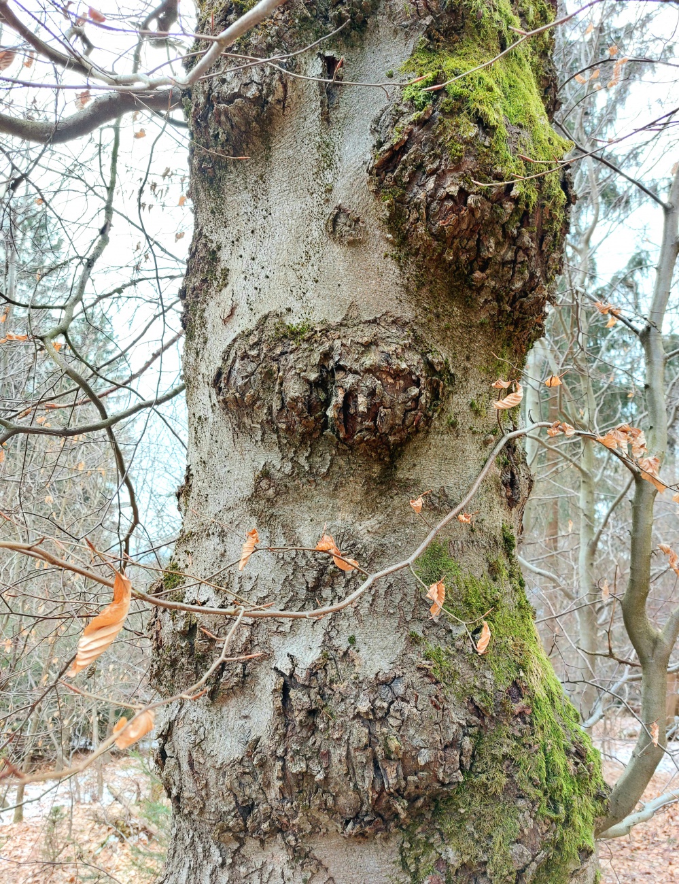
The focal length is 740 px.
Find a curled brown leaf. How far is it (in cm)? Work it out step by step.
Pixel: (103, 627)
Opposite edges: (72, 677), (129, 581)
Span in the image = √((129 - 72)² + (677 - 581)²) = 112 px
Actual span ≈ 7.7 cm
Depth = focal length × actual span / span in the image = 740 × 7.7 / 112 = 50.9 cm
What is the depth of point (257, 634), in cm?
75.4
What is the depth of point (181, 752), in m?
0.756
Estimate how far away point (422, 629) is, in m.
0.747
